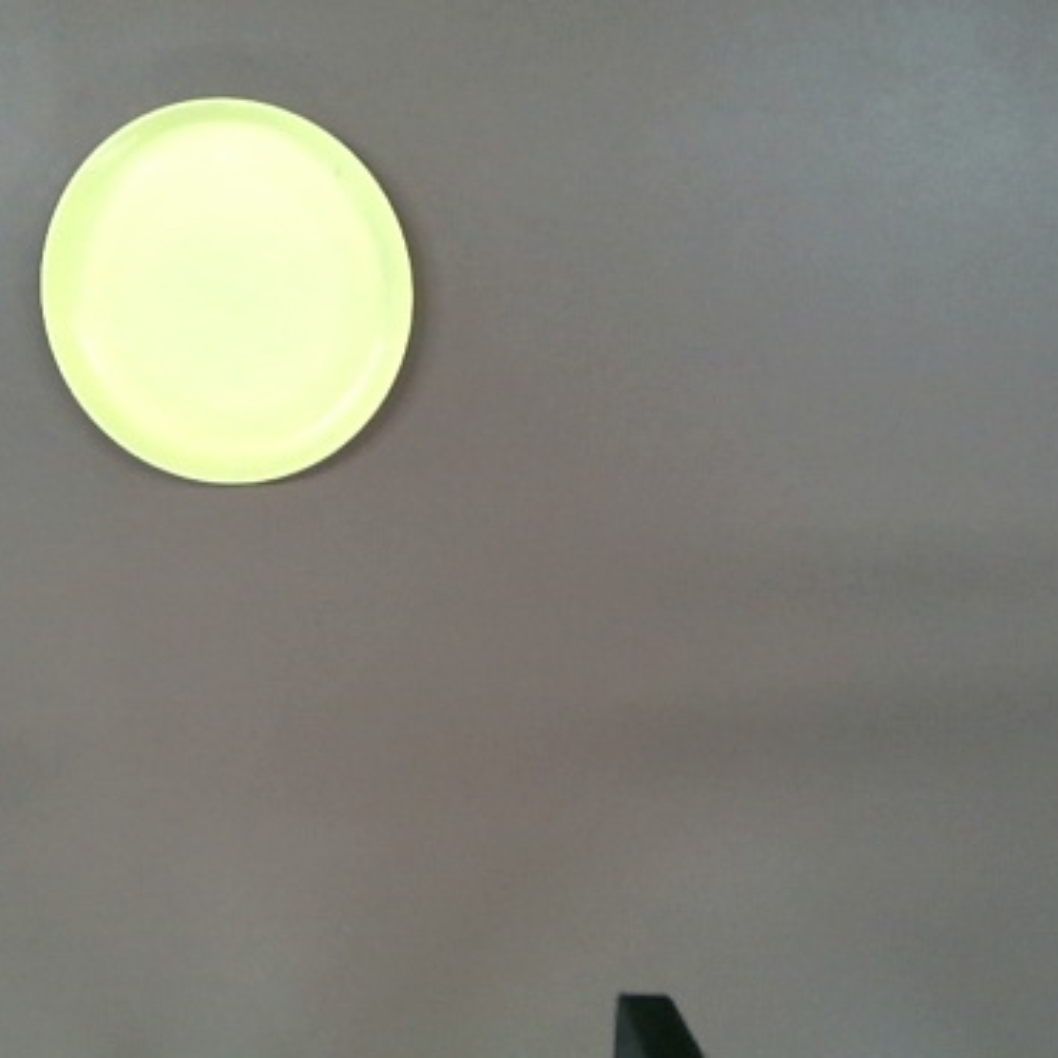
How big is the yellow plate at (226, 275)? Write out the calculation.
Physical size ≈ 18.4 cm
Opposite edges: (91, 156), (360, 424)
Apparent size = √((360 - 91)² + (424 - 156)²) = 380 px
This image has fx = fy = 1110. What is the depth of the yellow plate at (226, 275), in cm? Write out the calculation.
Distance = focal length × physical size / apparent size = 1110 × 18.4 / 380 = 53.7 cm
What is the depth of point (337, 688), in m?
0.624
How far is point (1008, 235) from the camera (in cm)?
55.1
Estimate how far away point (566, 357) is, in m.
0.571
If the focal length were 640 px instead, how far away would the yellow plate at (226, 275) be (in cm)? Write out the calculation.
Distance = focal length × physical size / apparent size = 640 × 18.4 / 380 = 31.0 cm
